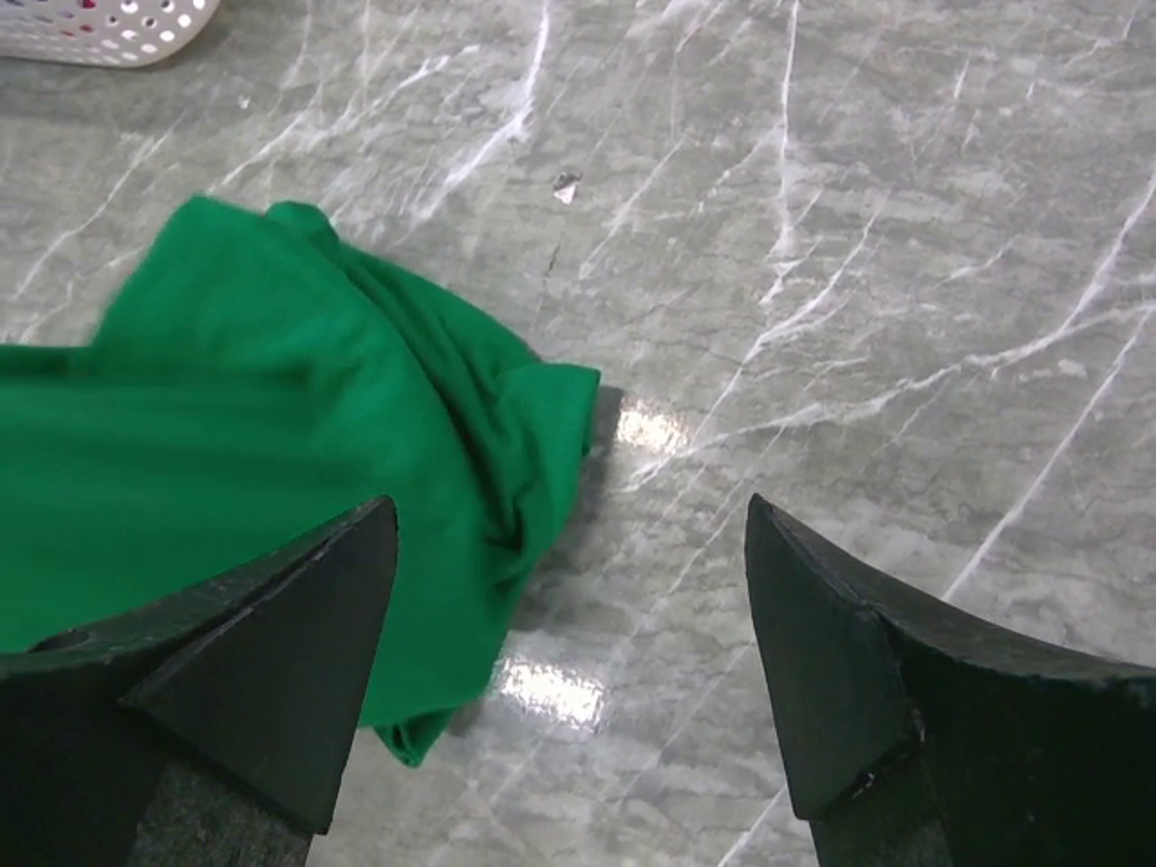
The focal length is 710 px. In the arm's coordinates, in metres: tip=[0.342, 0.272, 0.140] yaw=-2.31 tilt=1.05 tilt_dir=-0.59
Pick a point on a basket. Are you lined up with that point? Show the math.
Basket: pixel (65, 31)
Where the gripper would land if lowered straight down: (664, 529)
Offset right in the image ~ -0.260 m
Offset up in the image ~ 0.222 m
Image right, in the arm's axes = (cos(yaw), sin(yaw)) = (cos(-2.31), sin(-2.31)) = (-0.674, -0.739)
Image up, in the arm's axes = (-sin(yaw), cos(yaw)) = (0.739, -0.674)
Move = offset right * image right + offset up * image up = -0.260 * (-0.674, -0.739) + 0.222 * (0.739, -0.674) = (0.339, 0.043) m
Target = tip + move = (0.342, 0.272) + (0.339, 0.043) = (0.681, 0.315) m
Length of the move = sqrt(0.339**2 + 0.043**2) = 0.342 m
Lined up (within 0.02 m)? 0.342 >= 0.02, so no
